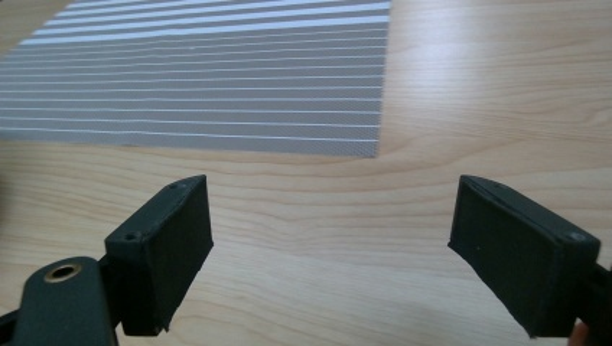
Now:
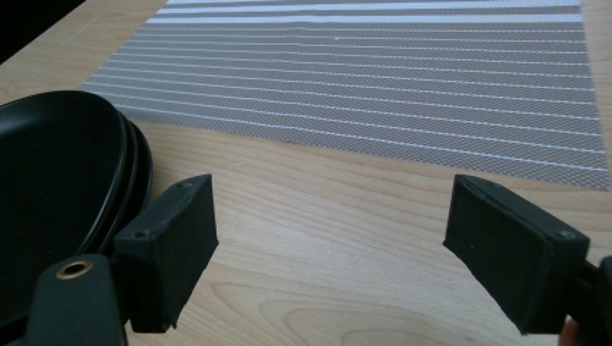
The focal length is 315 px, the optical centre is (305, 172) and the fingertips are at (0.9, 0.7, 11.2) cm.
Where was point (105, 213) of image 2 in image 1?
out of view
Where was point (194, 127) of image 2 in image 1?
[42, 141]
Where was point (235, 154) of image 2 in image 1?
[78, 162]
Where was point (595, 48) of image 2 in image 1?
[394, 42]
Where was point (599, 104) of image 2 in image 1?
[386, 87]
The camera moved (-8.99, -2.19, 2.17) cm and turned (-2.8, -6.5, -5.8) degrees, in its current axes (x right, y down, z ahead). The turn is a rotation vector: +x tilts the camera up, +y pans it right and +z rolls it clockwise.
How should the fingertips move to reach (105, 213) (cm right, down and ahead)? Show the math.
Match in image 1: out of view, so can't triangulate
Depth ≈ 16.1 cm
Right of the camera = (x − centre x) × depth / focal length = (105 − 305) × 16.1 / 315 = -10.2 cm
Down from the camera = (y − centre y) × depth / focal length = (213 − 172) × 16.1 / 315 = 2.1 cm
From the fingertips = (right, down, depth) − fingertips = (-10.2, 2.1, 16.1) − (0.9, 0.7, 11.2) = (-11.1, 1.4, 4.9) cm
Would closing now pinch that exact spot? no
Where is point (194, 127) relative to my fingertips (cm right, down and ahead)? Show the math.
Match in image 1: (42, 141)
Lens distortion: small
With the camera's turn undone = (42, 141) rotated by (2.8, 6.5, 5.8) degrees = (101, 106)
Disparity in x = 101 − 194 = -93 px
Pixels from centre = 101 − 305 = -204 px
Depth = (focal length × move right − pixels from centre × move ahead) / disparity = (315 × (-8.99) − (-204) × 2.17) / (-93) = (-2831.85 − (-442.68)) / (-93) = -2389.17 / (-93) = 25.7 cm
Right of the camera = (x − centre x) × depth / focal length = (194 − 305) × 25.7 / 315 = -9.1 cm
Down from the camera = (y − centre y) × depth / focal length = (127 − 172) × 25.7 / 315 = -3.7 cm
From the fingertips = (right, down, depth) − fingertips = (-9.1, -3.7, 25.7) − (0.9, 0.7, 11.2) = (-10.0, -4.4, 14.5) cm
Would closing now pinch that exact spot? no
